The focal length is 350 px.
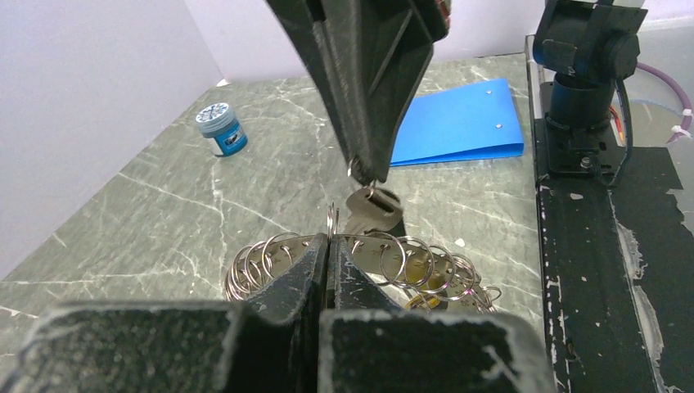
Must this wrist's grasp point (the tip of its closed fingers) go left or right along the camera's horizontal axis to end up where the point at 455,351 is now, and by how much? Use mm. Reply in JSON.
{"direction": "right", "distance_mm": 16}

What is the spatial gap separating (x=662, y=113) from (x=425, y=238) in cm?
32.5

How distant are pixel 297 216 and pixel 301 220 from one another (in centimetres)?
1.0

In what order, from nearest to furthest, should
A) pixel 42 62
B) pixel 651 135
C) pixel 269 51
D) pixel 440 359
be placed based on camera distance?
1. pixel 440 359
2. pixel 651 135
3. pixel 42 62
4. pixel 269 51

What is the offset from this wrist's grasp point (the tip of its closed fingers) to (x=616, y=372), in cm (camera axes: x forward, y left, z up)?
(9.8, -19.8, -10.5)

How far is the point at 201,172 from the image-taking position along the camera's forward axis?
594mm

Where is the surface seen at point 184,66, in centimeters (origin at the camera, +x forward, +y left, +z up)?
(80.7, 37.2, 30.4)

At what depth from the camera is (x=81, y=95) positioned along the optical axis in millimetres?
607

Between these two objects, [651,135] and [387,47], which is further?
[651,135]

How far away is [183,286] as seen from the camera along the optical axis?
0.41 meters

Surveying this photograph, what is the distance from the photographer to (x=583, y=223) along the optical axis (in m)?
0.34

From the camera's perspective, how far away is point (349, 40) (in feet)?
0.45

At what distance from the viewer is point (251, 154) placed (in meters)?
0.59

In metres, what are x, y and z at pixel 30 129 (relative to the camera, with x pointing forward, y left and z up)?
(0.542, 0.490, 0.107)

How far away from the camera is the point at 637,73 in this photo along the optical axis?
47.9cm

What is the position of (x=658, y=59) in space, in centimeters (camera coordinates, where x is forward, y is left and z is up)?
(49.1, -43.8, 19.6)

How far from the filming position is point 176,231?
1.619 feet

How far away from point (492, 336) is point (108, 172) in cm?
77.7

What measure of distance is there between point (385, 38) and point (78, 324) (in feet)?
0.51

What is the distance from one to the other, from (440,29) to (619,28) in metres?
0.27

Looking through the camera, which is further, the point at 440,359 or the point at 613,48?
the point at 613,48

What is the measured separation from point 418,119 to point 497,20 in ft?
0.97

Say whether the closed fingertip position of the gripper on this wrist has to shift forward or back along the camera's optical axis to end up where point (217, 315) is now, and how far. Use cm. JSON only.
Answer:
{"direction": "back", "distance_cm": 11.6}

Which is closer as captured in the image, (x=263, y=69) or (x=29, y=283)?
(x=29, y=283)

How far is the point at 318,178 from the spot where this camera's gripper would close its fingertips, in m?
0.35

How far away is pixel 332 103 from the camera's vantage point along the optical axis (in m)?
0.15

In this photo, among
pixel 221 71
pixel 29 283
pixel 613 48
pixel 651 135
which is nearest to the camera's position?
pixel 613 48
